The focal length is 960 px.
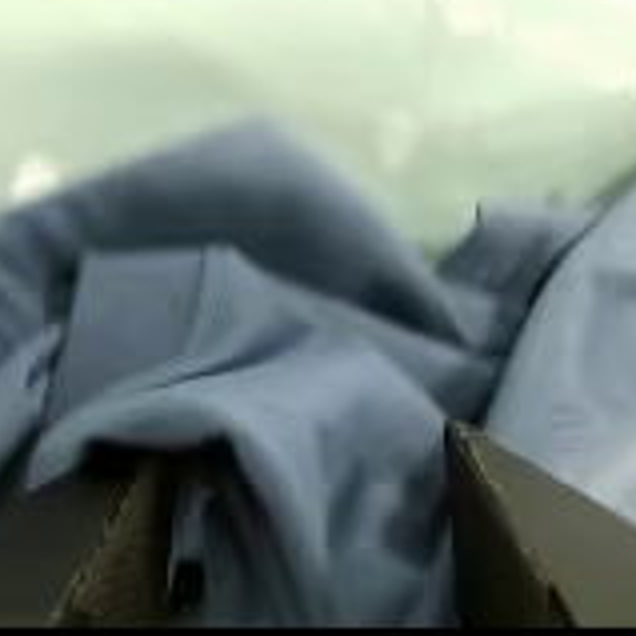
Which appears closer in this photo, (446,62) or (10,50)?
(10,50)

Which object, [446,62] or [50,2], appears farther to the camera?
[446,62]

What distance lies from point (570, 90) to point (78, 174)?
0.525 ft

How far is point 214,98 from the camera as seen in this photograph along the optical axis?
0.677ft

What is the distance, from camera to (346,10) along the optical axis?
223 mm

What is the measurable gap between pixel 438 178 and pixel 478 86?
0.028 meters

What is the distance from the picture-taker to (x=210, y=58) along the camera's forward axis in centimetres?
20.3

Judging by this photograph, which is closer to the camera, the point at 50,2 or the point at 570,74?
the point at 50,2

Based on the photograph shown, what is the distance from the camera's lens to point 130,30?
19.0 cm

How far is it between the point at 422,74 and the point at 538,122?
0.169 feet

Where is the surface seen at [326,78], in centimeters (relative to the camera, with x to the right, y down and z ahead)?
(0.2, -5.6, 22.4)

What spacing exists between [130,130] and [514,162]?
125mm

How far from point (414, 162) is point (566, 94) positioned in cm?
6.5

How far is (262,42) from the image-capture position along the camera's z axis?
0.691 feet

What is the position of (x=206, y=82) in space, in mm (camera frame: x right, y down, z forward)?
(-24, -50, 204)

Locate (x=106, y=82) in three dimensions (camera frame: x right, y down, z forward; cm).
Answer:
(-4.2, -4.7, 18.9)

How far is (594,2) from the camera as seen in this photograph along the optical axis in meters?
0.282

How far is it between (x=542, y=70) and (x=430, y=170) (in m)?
0.051

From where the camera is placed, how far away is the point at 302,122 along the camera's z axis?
22.3 centimetres

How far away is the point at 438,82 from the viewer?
248 mm

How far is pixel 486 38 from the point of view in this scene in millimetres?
256
